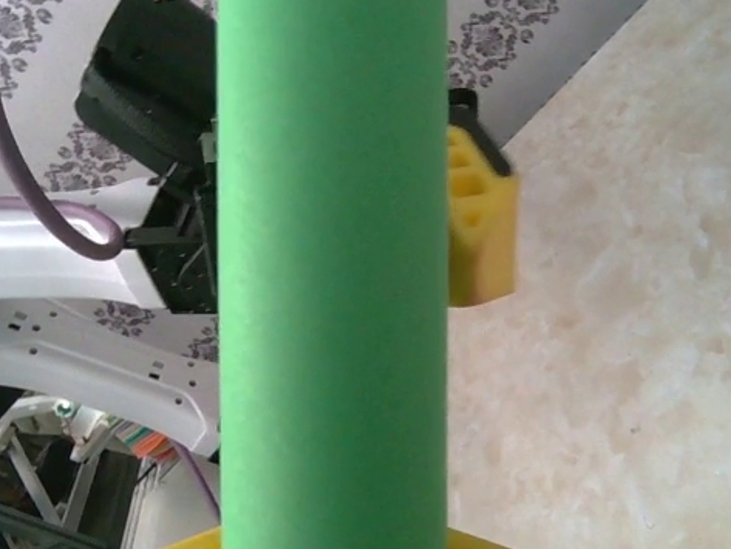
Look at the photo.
[request] What is the depth value of the sheet at pixel column 331, row 249? [centimeters] A rough figure will do.
[reply] Looks like 5 cm.
[request] The sheet at pixel column 331, row 249 from point column 660, row 28, distance? [centimeters] A rough figure will do.
[reply] That's roughly 63 cm.
[request] If I'm looking through this camera, how far away is point column 597, row 31? [centimeters] A rough figure will do.
[reply] It's roughly 68 cm from the lens.
[request] Answer this for the image: point column 660, row 28 closer to the camera than point column 183, row 98?
[reply] no
[request] So how far away from us is point column 357, row 525 in this picture? [centimeters] A rough figure will do.
[reply] Maybe 5 cm.
[request] What's the camera depth reading for point column 98, row 269? [centimeters] A rough figure will do.
[reply] Its depth is about 33 cm.
[request] From where this photo was taken, how far away is point column 356, row 296? [centimeters] A rough figure will do.
[reply] It's 5 cm away.
